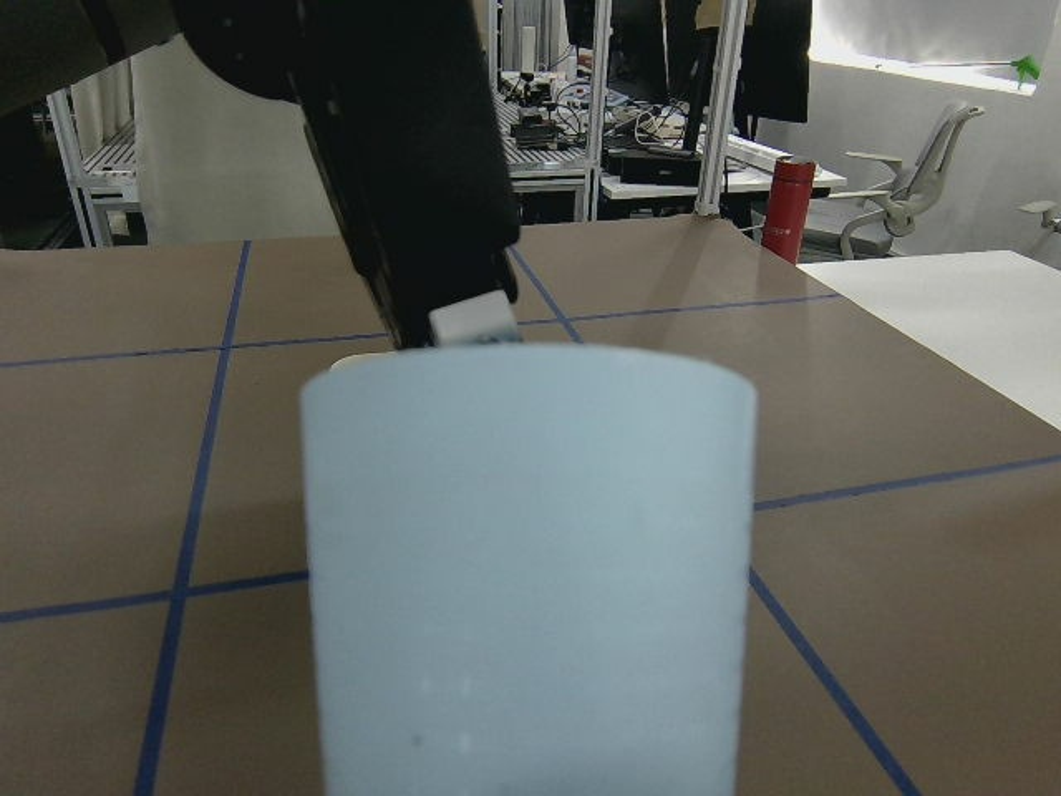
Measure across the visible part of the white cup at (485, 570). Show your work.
Physical span ≈ 8.8 cm
Edge pixels: (312, 570), (746, 570)
Span in the image = 746 - 312 = 434 px
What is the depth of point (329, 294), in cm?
102.3
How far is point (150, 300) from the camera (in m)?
0.986
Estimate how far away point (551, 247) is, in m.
1.212
